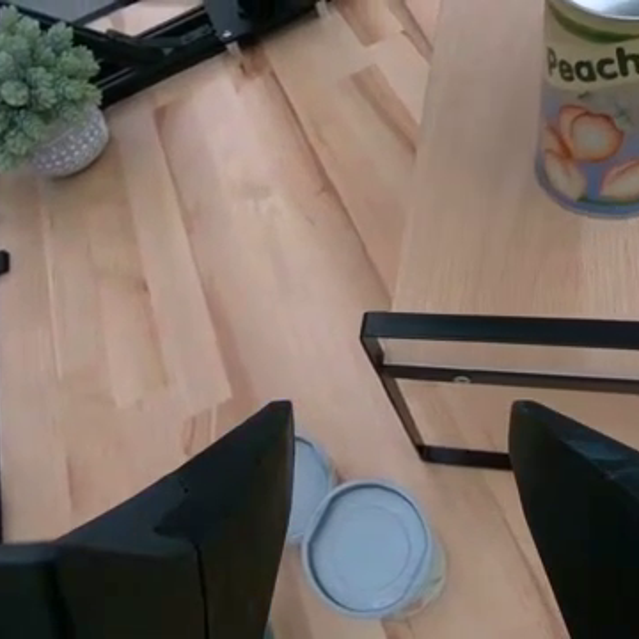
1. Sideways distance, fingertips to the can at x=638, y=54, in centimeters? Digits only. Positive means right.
+8.3
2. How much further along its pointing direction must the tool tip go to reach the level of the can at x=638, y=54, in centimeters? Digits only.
11.5
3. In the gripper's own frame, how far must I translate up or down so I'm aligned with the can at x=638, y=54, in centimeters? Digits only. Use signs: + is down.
-7.3
